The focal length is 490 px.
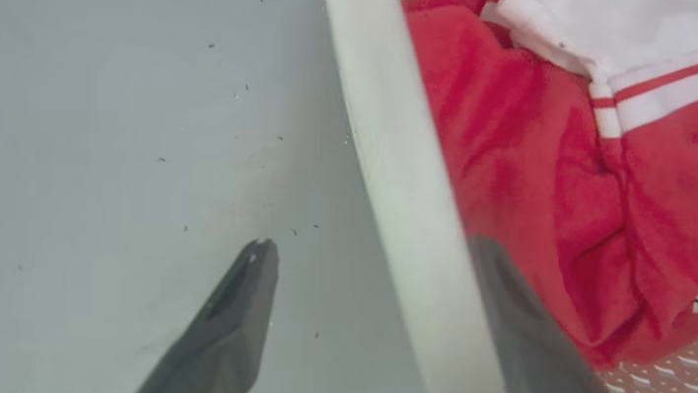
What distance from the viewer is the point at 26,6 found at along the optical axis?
239 mm

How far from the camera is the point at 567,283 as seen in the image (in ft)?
0.587

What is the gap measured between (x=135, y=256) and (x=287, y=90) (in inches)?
4.34

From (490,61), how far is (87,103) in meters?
0.188

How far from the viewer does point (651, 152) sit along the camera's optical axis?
0.169 metres

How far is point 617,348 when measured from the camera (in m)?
0.186

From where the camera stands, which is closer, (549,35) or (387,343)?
(549,35)

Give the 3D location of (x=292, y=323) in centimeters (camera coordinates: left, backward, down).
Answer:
(2.8, -24.6, 6.4)

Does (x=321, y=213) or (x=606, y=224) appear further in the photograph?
(x=321, y=213)

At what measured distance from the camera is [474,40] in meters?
0.189

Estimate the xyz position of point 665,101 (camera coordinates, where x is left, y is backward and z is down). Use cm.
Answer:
(-11.8, -17.2, -3.6)

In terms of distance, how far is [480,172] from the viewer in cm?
18.1

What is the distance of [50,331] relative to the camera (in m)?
0.240

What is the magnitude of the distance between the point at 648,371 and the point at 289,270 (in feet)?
0.570

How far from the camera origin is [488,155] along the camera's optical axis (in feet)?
0.593

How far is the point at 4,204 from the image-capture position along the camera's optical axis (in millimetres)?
240

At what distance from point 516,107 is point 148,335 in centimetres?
20.2

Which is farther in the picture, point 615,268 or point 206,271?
point 206,271

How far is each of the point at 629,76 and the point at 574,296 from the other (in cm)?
8.7

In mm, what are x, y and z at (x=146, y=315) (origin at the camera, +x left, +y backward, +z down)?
(100, -243, 59)

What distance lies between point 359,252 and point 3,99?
0.185 meters
